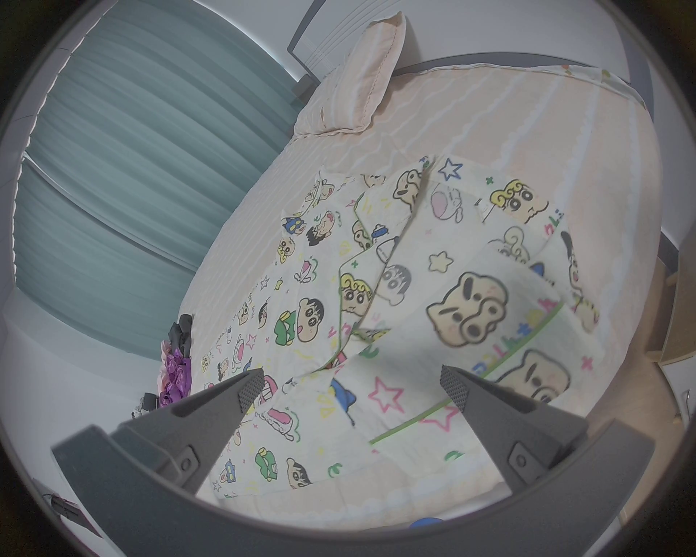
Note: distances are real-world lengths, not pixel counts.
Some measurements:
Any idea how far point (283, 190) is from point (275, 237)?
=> about 225 millimetres
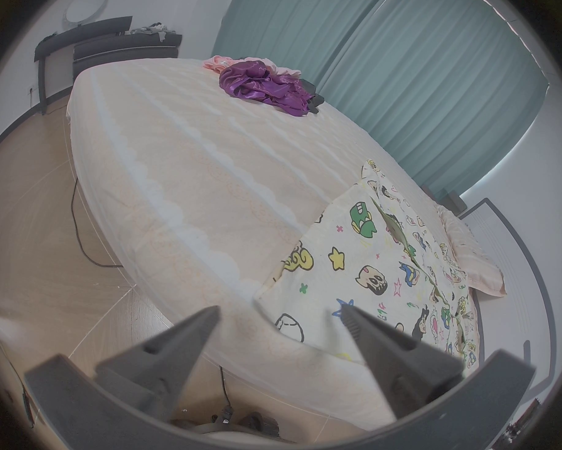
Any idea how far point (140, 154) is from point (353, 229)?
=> about 236 millimetres
